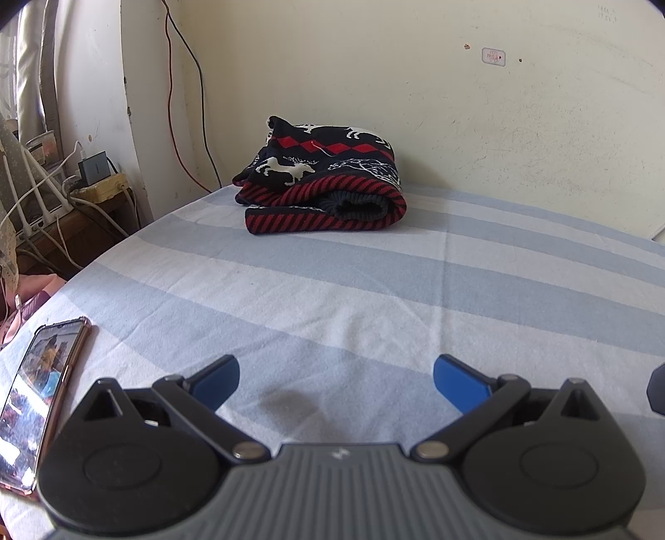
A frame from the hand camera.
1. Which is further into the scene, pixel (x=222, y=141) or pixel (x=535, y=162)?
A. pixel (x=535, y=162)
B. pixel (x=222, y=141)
B. pixel (x=222, y=141)
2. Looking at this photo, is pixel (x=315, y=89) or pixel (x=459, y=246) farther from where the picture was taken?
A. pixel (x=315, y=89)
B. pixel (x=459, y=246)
A. pixel (x=315, y=89)
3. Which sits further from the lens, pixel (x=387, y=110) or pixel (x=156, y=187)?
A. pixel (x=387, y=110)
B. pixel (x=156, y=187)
B. pixel (x=156, y=187)
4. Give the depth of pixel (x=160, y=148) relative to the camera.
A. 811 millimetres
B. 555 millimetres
B. 555 millimetres
